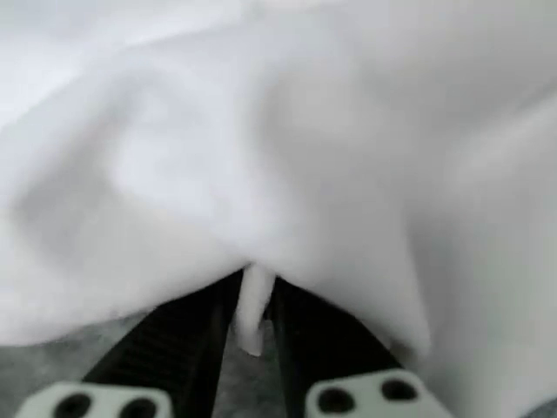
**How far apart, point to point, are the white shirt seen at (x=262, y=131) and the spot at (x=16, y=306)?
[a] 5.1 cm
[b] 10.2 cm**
[b] 10.2 cm

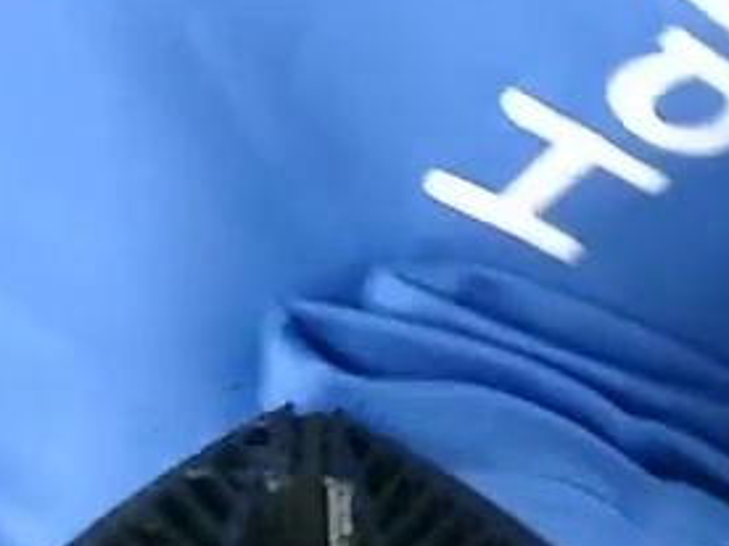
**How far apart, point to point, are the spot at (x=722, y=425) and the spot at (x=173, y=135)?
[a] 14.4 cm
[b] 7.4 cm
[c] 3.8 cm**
[b] 7.4 cm

